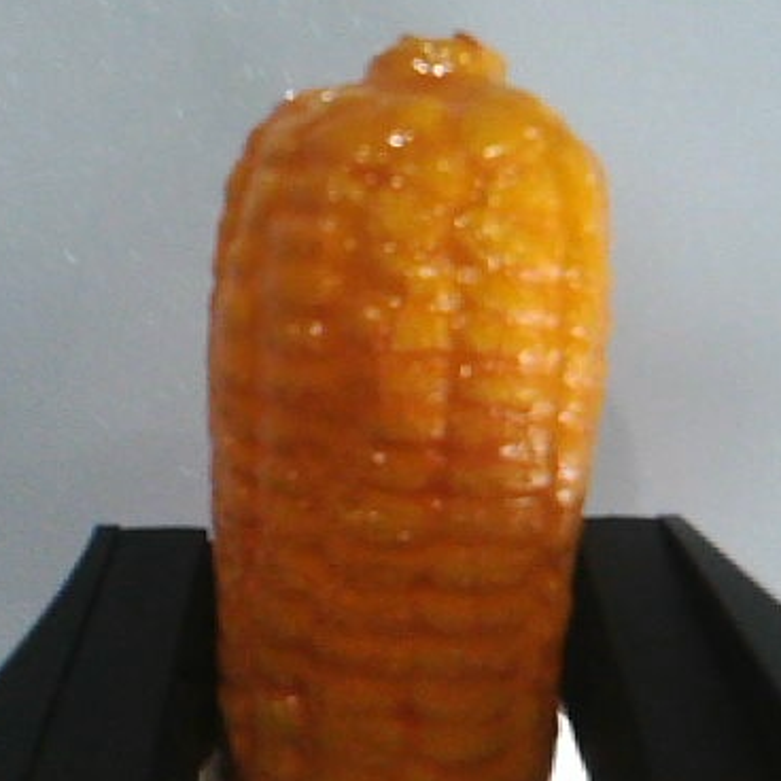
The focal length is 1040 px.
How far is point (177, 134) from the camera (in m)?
0.17
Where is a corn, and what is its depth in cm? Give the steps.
Position in the image: (412, 450)
Endpoints: (213, 443), (595, 443)
Size in pixels = 595 - 213 = 382 px
Physical size ≈ 3.7 cm
Depth = focal length × physical size / size in pixels = 1040 × 3.7 / 382 = 10.1 cm
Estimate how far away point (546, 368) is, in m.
0.10
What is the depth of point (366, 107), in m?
0.10
